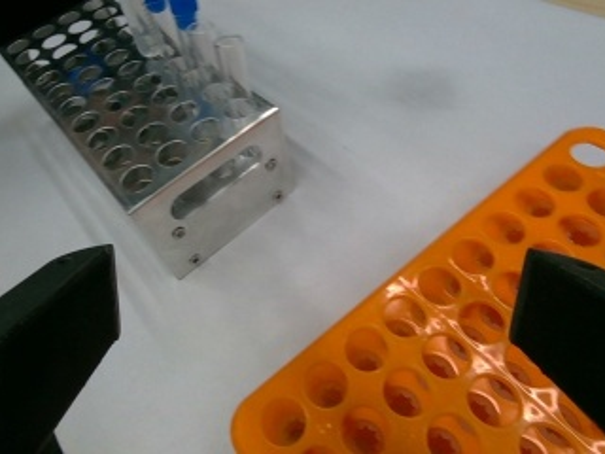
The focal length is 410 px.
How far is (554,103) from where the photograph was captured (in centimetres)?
31.0

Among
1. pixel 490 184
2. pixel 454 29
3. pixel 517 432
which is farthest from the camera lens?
pixel 454 29

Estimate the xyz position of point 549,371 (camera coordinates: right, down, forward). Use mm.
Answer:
(48, 29, 84)

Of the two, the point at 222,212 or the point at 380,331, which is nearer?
the point at 380,331

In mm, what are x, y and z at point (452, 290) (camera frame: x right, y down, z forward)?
(67, 29, 191)

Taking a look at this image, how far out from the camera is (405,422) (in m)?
0.159

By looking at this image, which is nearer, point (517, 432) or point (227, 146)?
point (517, 432)

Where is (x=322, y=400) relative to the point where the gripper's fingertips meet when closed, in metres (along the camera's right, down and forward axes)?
(0.008, 0.065, 0.057)

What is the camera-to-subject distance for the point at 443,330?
0.584 feet

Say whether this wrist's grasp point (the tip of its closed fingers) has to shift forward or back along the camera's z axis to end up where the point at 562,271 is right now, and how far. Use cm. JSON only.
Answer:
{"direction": "back", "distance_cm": 3.2}

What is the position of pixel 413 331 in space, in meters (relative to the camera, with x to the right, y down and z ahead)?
(0.047, 0.045, 0.181)

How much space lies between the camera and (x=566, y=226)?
20.3cm

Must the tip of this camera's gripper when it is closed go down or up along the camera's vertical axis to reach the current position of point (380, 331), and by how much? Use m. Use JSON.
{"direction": "down", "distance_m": 0.039}

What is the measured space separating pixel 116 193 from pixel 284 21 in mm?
295

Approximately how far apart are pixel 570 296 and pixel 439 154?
0.230m

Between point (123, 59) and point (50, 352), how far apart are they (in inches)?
10.60

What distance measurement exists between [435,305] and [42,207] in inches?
11.74

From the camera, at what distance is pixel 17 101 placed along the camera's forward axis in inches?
15.67

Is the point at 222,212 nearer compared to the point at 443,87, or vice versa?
the point at 222,212

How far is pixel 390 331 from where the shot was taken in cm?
17.9

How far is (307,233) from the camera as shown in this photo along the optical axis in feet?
0.889

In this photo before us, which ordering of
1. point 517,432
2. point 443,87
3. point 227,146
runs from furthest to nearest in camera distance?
point 443,87
point 227,146
point 517,432

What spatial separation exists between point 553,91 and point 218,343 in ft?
0.980

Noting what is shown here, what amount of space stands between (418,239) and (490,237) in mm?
60

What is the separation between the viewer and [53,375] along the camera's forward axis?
0.067 meters

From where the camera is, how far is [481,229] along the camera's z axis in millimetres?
202

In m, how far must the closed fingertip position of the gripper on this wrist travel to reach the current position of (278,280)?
0.144
